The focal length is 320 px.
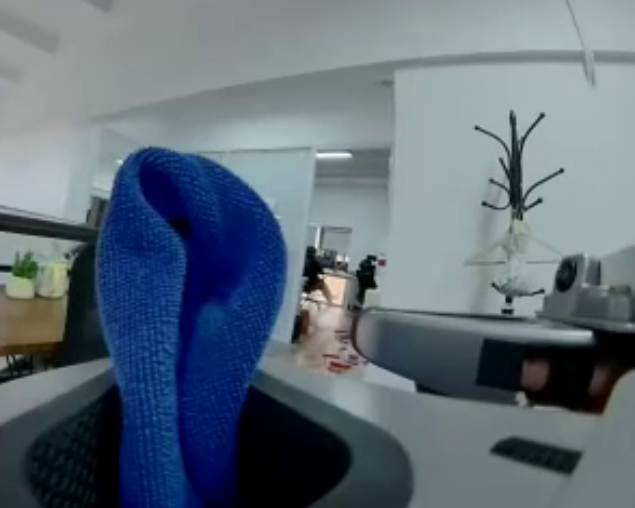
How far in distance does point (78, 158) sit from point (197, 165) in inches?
177.07

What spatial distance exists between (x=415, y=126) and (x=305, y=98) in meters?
2.683

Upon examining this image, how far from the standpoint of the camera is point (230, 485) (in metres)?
0.088

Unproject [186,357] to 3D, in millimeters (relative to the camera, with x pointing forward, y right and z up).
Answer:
(83, -33, -29)

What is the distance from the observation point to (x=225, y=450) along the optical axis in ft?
0.279

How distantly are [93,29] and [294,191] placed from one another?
11.296 feet

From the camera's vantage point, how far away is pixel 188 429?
0.262 ft

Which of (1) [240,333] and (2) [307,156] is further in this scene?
(2) [307,156]

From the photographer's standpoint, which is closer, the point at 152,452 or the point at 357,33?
the point at 152,452

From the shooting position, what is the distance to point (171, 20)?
93.23 inches

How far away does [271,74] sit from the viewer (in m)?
1.999

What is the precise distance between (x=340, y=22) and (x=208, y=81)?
41.58 inches

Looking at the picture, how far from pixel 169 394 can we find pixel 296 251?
4.023 m

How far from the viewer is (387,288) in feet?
5.855

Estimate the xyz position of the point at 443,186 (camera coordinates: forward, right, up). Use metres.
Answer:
(1.697, 0.637, 0.312)

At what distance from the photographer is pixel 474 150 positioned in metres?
1.648

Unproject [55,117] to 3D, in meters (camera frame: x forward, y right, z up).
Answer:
(3.025, -3.289, 1.765)

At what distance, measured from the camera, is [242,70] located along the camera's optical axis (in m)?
2.069

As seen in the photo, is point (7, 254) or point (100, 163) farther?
point (100, 163)

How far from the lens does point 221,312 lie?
8.9cm

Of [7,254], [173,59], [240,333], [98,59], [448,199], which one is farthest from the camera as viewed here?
[98,59]

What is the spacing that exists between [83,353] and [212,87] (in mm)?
2145

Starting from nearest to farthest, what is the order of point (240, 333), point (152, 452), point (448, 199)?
point (152, 452) → point (240, 333) → point (448, 199)
